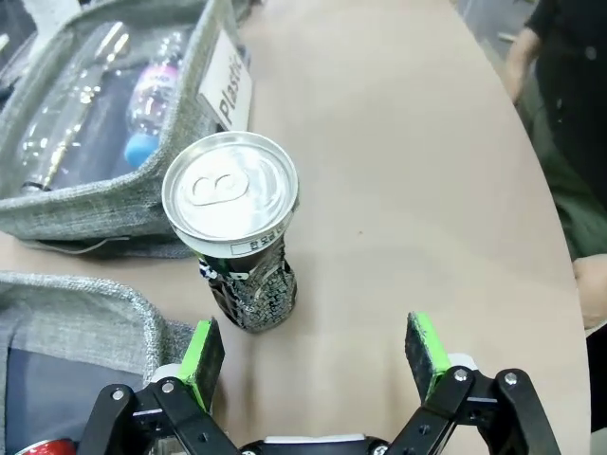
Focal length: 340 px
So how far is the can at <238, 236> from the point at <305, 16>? Approximately 17.2 in.
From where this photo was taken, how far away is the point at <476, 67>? Approximately 14.7 in.
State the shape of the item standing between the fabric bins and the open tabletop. A cylinder
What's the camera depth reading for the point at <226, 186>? Its depth is about 5.1 in.
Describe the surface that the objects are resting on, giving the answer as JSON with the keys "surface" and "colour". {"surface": "table", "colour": "beige"}
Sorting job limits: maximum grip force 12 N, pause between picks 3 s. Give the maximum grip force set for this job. 12 N
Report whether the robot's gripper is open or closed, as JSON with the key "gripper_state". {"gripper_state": "open"}
